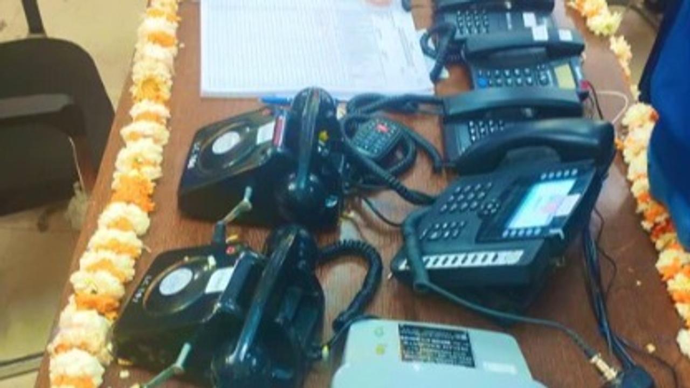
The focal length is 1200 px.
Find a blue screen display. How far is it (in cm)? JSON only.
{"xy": [541, 203], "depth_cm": 127.2}
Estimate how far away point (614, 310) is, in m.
1.31
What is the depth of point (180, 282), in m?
1.23
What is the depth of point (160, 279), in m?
1.26
